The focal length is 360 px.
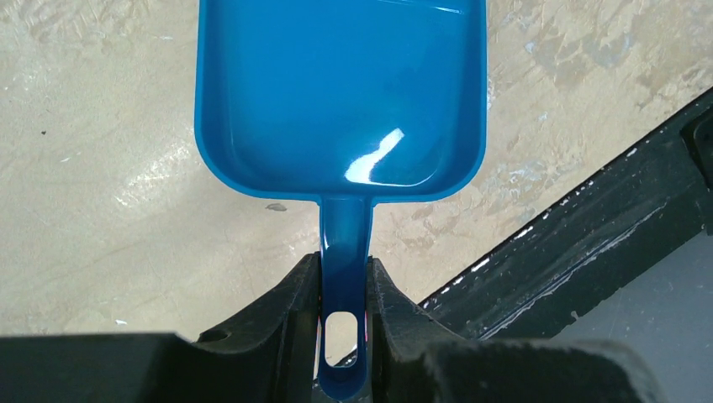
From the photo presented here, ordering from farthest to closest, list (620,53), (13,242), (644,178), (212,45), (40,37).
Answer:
(644,178), (620,53), (13,242), (40,37), (212,45)

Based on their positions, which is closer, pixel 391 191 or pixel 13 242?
pixel 391 191

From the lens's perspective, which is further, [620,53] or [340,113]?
[620,53]

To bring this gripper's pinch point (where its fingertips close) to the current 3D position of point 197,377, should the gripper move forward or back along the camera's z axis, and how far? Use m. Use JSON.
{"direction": "back", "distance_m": 0.103}

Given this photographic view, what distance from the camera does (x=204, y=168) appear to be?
9.84 inches

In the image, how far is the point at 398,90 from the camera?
0.16 meters

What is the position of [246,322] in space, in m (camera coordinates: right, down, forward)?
(-0.026, 0.027, 0.081)

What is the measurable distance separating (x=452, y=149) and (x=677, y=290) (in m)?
0.34

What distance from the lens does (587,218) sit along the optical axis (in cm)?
31.1

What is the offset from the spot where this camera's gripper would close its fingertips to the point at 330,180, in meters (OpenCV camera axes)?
(-0.006, -0.035, 0.005)

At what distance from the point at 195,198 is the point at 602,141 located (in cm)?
32.4

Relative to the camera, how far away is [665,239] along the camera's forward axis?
327mm

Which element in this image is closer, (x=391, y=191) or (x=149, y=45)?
(x=391, y=191)

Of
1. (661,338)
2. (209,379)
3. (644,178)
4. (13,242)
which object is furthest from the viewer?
(661,338)

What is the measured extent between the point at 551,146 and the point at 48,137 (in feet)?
1.18

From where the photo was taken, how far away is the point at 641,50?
0.923ft

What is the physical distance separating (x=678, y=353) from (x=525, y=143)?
0.29m

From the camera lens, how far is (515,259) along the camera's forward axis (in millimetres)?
311

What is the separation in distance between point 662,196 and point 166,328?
0.43 meters

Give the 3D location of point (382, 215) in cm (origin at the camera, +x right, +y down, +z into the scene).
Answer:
(1.6, 0.8, 28.3)

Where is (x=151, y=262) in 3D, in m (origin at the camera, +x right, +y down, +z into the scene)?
(-0.153, 0.042, 0.262)

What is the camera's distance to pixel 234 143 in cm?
15.0

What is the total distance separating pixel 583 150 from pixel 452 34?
19.9cm

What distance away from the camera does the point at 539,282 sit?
320 mm

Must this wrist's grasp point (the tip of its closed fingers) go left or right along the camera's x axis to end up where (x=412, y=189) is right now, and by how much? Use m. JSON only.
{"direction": "right", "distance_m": 0.029}

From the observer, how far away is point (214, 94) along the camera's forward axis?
14.4cm

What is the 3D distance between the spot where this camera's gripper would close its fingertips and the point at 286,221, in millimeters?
132
